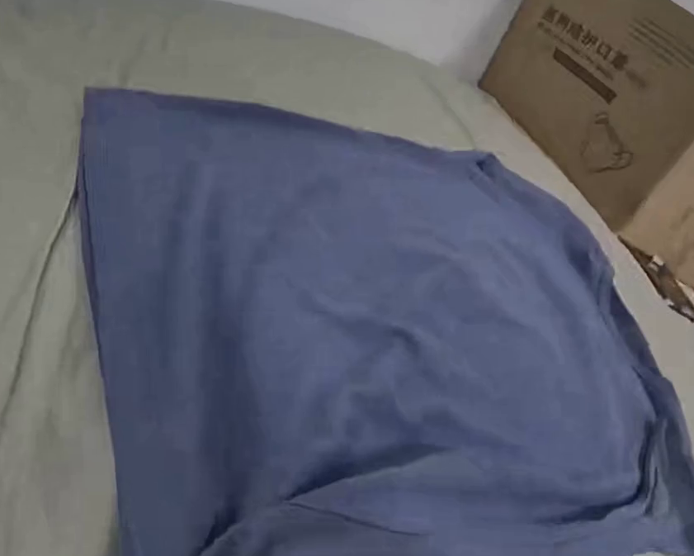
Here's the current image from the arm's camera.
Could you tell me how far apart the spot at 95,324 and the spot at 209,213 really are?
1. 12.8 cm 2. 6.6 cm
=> 1. 12.8 cm
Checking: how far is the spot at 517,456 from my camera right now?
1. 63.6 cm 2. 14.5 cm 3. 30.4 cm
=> 3. 30.4 cm
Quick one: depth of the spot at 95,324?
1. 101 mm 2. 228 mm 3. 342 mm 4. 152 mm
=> 2. 228 mm
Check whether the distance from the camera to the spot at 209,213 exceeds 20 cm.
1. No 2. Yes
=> 2. Yes
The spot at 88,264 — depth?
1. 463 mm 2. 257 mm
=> 2. 257 mm
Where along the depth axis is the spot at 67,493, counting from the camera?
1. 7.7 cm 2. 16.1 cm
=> 2. 16.1 cm
